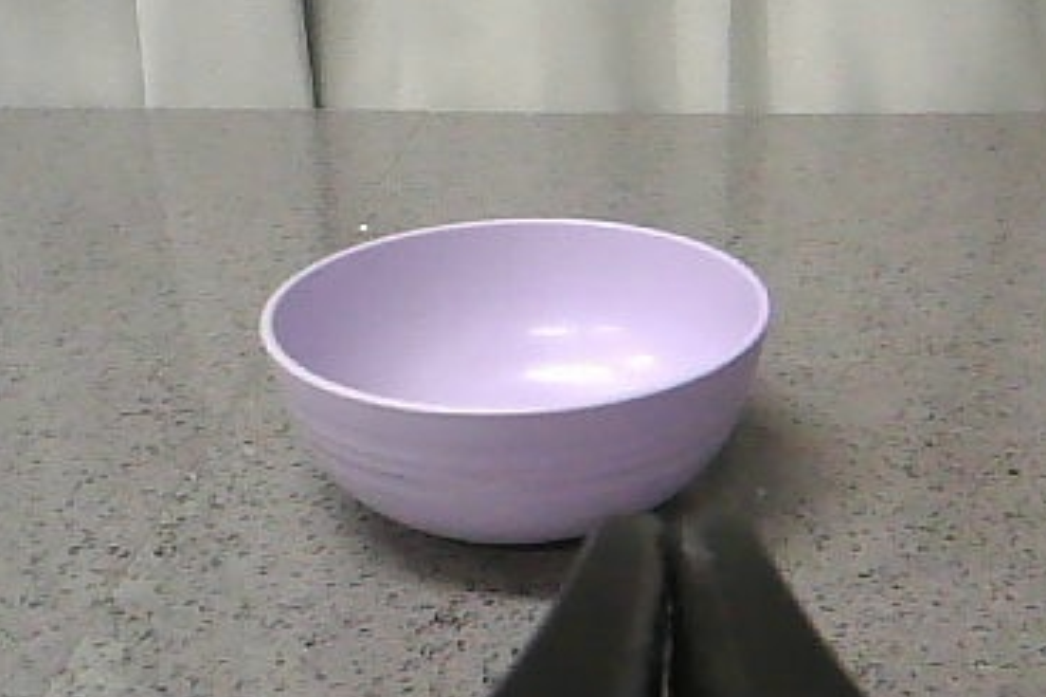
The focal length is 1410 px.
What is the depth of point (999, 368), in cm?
47.7
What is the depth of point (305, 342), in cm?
38.2
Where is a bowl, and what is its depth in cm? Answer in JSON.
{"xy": [515, 374], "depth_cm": 42.6}
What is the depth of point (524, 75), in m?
0.81
